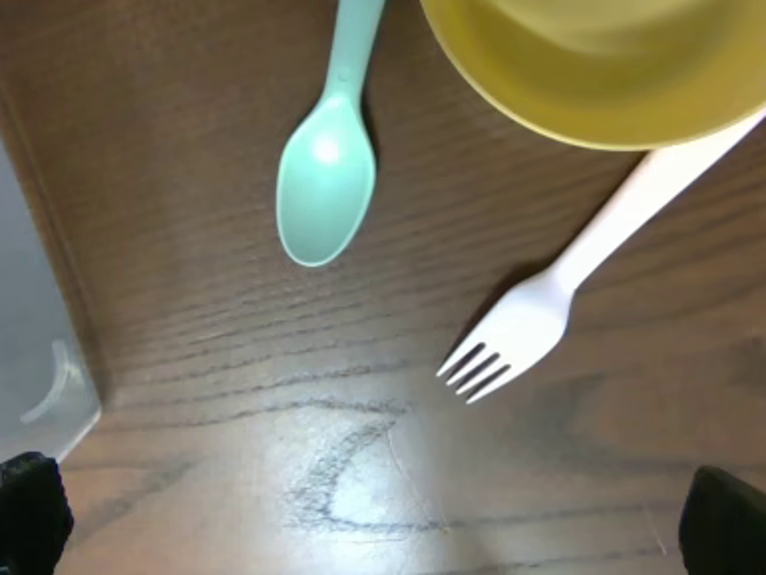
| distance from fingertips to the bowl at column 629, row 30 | 18 centimeters. |
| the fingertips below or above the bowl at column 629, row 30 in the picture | Below. |
